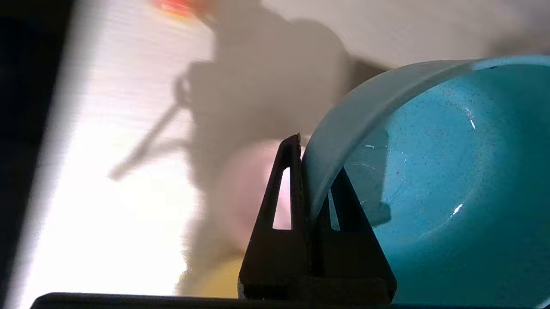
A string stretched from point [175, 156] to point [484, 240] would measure 28 cm.
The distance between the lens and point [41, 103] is 27 cm.
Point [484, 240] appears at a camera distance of 15 cm.
